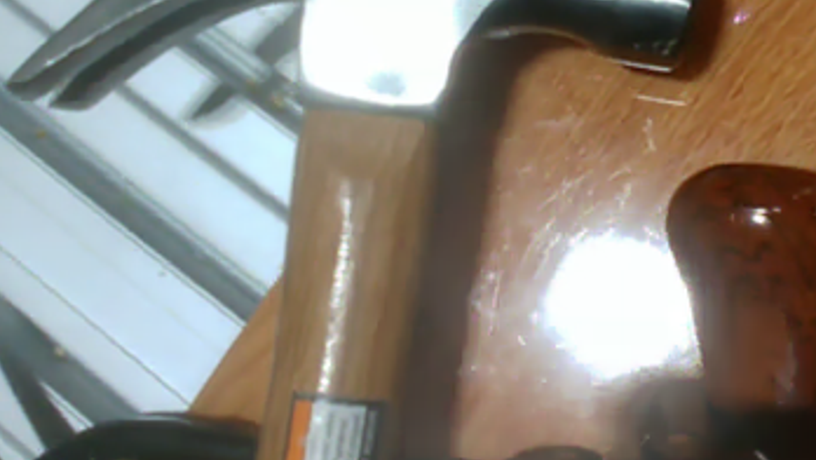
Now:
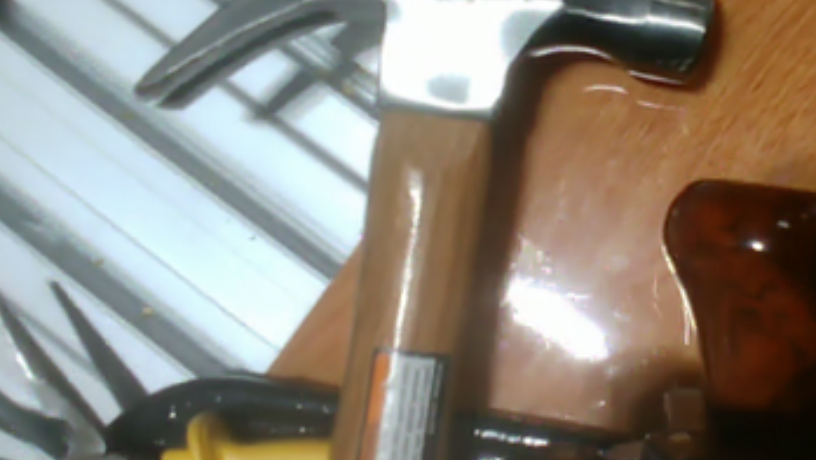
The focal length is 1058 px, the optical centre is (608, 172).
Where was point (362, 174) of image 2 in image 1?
[282, 198]
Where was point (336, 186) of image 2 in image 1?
[253, 213]
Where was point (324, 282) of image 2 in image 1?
[239, 321]
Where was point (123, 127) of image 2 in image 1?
[23, 147]
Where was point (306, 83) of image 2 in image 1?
[225, 97]
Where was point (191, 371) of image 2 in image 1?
[93, 424]
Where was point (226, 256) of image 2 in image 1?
[132, 293]
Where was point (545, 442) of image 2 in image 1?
out of view
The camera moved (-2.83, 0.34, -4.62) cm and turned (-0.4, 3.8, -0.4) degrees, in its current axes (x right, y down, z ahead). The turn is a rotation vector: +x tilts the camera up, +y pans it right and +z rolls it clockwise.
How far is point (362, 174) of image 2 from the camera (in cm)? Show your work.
In image 1: (282, 198)
Lens distortion: small
Without the rotation = (282, 198) rotated by (0.4, -3.8, 0.4) degrees = (203, 189)
Disparity in x = 203 - 362 = -159 px
Pixels from centre = 203 - 608 = -405 px
Depth = (focal length × move right - pixels from centre × move ahead) / disparity = (1058 × (-2.83) - (-405) × (-4.62)) / (-159) = (-2994.14 - 1871.1) / (-159) = -4865.24 / (-159) = 30.6 cm
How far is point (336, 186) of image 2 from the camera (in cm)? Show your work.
In image 1: (253, 213)
Lens distortion: small
Without the rotation = (253, 213) rotated by (0.4, -3.8, 0.4) degrees = (173, 204)
Disparity in x = 173 - 336 = -163 px
Pixels from centre = 173 - 608 = -435 px
Depth = (focal length × move right - pixels from centre × move ahead) / disparity = (1058 × (-2.83) - (-435) × (-4.62)) / (-163) = (-2994.14 - 2009.7) / (-163) = -5003.84 / (-163) = 30.7 cm
